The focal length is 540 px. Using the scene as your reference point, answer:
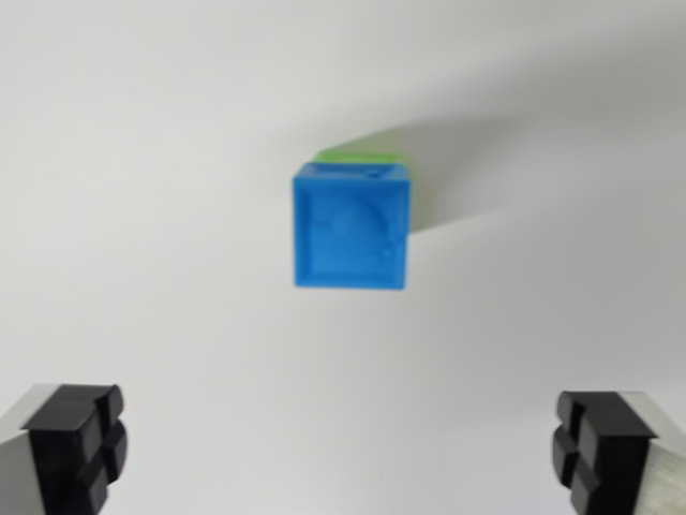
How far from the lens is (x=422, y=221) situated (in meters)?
0.354

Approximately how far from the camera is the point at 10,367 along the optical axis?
389 mm

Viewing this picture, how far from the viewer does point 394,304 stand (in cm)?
37.1

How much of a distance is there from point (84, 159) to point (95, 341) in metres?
0.126

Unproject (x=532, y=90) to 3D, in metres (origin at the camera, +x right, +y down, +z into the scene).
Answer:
(0.109, -0.102, 0.330)

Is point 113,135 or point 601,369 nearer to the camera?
point 113,135

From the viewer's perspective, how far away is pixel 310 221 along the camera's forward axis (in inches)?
9.84

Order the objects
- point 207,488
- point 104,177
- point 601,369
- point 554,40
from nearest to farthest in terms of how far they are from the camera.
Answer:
point 554,40 < point 104,177 < point 601,369 < point 207,488

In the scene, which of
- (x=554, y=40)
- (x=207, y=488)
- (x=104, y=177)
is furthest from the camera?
(x=207, y=488)

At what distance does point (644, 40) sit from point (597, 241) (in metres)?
0.123

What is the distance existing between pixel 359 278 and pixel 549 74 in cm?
17.9

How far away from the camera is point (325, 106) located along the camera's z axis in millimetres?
334

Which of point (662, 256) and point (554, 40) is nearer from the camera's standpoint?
point (554, 40)

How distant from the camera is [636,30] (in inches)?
12.57

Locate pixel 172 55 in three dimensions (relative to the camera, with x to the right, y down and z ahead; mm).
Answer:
(-107, -122, 327)

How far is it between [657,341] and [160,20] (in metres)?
0.382

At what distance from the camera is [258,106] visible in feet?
1.098

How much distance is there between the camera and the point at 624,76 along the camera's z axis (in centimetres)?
32.7

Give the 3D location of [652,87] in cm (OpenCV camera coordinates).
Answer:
(18.1, -10.3, 32.8)

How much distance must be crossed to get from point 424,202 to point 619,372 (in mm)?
185

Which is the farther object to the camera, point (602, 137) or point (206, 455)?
point (206, 455)

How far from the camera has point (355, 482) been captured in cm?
41.2

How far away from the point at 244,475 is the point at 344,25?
1.061 feet
